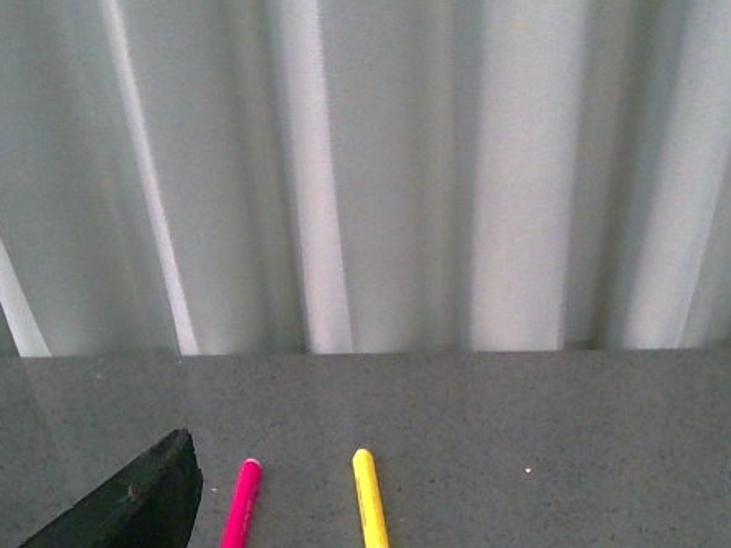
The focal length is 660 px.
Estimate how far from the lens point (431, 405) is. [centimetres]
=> 58
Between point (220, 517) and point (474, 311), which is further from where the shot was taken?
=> point (474, 311)
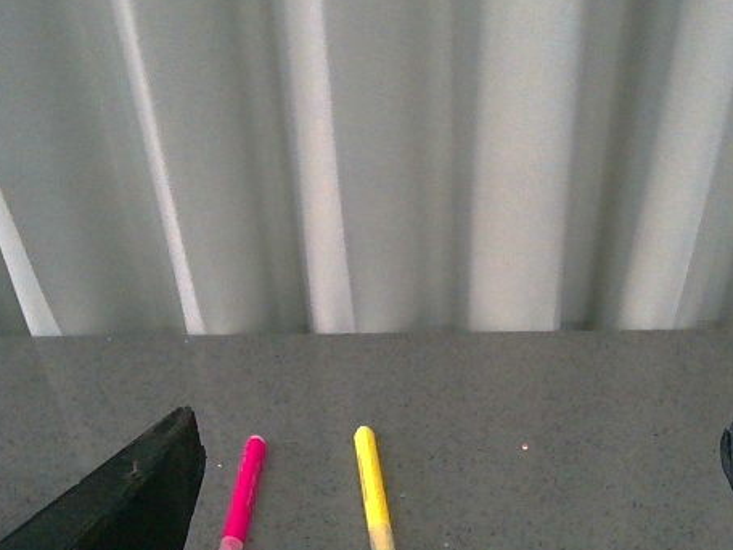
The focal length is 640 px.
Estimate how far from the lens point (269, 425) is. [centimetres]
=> 54
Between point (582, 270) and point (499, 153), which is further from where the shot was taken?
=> point (582, 270)
